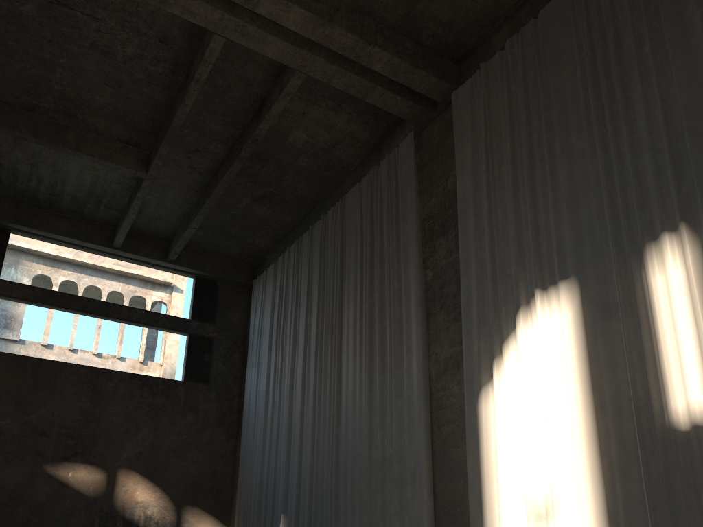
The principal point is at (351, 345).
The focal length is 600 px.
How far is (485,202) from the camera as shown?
8.88 meters

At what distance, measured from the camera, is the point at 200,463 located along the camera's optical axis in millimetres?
15784

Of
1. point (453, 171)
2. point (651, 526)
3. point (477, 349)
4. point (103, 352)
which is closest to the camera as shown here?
point (651, 526)

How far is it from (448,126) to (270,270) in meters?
7.20

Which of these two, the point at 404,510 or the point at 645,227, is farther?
the point at 404,510

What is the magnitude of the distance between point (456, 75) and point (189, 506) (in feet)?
38.3

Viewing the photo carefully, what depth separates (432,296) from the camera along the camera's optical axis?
9.94 meters

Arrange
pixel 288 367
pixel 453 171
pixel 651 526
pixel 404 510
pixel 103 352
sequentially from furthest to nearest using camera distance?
pixel 103 352 → pixel 288 367 → pixel 453 171 → pixel 404 510 → pixel 651 526

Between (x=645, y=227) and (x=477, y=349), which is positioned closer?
(x=645, y=227)

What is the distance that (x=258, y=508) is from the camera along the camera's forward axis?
13.9 metres

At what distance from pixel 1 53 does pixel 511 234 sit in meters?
9.28

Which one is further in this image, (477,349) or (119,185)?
(119,185)

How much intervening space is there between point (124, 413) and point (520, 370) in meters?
10.9

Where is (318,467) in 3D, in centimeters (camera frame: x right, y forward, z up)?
(-65, 1186, -241)

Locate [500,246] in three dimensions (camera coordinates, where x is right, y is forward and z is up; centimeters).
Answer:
(209, 850, 139)

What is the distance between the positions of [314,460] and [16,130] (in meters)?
8.62

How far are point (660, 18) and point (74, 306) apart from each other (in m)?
13.7

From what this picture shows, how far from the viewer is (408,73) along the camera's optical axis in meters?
10.1

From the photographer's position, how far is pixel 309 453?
12214mm

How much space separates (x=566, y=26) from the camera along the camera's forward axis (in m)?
8.19

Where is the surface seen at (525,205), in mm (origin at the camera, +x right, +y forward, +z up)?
(2380, 8251, 1909)

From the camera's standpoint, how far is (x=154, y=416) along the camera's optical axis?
15.5m

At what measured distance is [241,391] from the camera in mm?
16937
